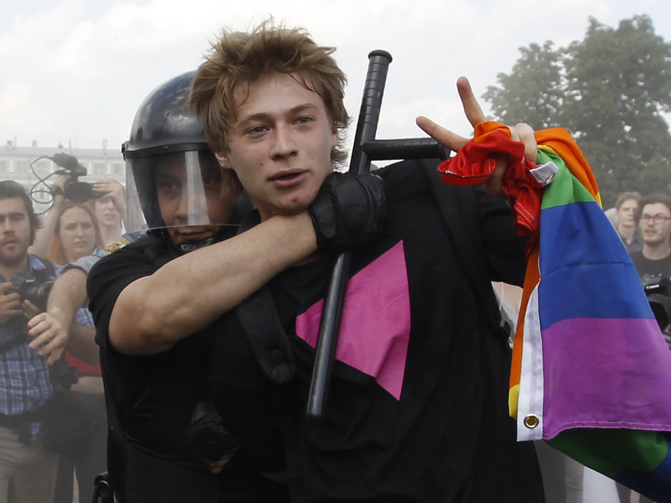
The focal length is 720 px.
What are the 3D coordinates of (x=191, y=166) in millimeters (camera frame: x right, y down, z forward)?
(-406, -241, 2032)

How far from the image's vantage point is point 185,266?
1.52 meters

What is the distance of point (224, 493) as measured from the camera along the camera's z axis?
6.35 ft

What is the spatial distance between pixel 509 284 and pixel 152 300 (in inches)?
31.5

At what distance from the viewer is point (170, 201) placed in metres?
2.06

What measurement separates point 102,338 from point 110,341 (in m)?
0.03

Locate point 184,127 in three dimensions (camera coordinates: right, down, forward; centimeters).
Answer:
(-43, -35, 203)

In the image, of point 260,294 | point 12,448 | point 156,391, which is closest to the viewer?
point 260,294

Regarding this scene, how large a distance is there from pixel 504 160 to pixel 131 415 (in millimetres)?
1217

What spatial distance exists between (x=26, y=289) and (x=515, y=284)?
289 centimetres

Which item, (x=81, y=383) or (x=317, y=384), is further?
(x=81, y=383)

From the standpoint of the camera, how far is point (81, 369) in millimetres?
3758

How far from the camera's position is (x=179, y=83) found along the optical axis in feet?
7.10

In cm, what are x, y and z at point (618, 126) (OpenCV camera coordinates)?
(281, -124, 717)

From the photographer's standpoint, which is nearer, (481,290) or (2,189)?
(481,290)

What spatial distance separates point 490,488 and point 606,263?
497 mm

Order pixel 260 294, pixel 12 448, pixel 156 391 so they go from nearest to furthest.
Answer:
pixel 260 294
pixel 156 391
pixel 12 448

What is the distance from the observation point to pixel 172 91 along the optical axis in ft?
7.04

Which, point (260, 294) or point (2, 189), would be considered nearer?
point (260, 294)

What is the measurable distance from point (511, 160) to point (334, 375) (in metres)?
0.55

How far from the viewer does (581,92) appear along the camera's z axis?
23.8 feet

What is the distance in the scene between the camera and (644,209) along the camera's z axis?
15.8 ft

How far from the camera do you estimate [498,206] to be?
1.51 meters
